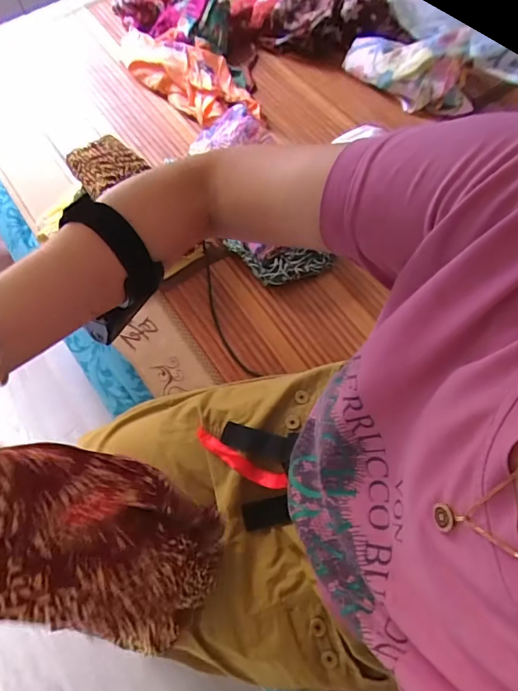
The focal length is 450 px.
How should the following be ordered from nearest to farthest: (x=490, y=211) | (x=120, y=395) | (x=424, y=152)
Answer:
(x=490, y=211), (x=424, y=152), (x=120, y=395)

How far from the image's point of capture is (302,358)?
75.5cm

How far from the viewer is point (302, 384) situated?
1.985 feet

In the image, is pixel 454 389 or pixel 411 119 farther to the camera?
pixel 411 119

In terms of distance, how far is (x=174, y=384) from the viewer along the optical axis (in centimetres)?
72.7

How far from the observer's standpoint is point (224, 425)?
1.954 ft

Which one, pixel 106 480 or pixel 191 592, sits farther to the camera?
pixel 191 592

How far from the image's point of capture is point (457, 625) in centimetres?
23.4

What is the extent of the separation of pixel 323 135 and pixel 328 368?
1.950ft

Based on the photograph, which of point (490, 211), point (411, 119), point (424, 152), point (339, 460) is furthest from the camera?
point (411, 119)

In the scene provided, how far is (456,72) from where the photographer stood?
0.94m

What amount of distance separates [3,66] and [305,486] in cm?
136.5

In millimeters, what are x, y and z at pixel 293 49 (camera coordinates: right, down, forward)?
(80, -681, 1032)

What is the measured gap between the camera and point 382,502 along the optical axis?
0.31 metres

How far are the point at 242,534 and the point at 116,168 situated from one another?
0.61 m

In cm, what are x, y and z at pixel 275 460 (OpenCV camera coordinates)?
(2.0, 14.2, 55.3)

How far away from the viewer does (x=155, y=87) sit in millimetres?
990

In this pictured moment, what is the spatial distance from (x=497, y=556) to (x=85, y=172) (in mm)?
776

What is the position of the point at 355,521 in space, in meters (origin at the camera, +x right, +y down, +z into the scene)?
(0.070, 0.128, 0.325)

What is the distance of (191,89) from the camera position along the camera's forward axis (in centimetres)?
95.7

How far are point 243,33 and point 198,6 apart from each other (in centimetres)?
12.5

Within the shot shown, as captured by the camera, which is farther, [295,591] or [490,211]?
[295,591]

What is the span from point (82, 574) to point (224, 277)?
21.30 inches
